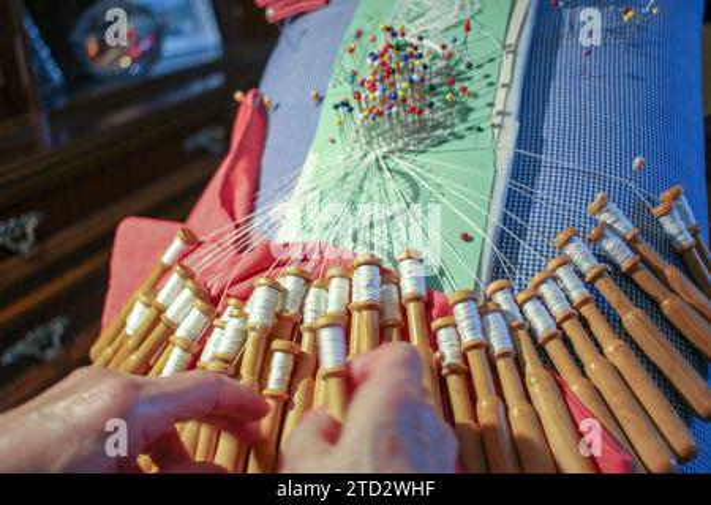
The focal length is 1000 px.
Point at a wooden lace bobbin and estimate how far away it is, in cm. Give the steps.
Position in the image: (626, 362)
Endpoints: (553, 259), (692, 456)
Size in the image = √((692 − 553)² + (456 − 259)²) = 241 px
True size ≈ 11.5 cm
Depth = focal length × true size / size in the image = 1000 × 11.5 / 241 = 47.7 cm
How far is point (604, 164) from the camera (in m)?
0.569
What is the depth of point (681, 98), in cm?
61.9
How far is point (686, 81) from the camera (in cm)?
63.4
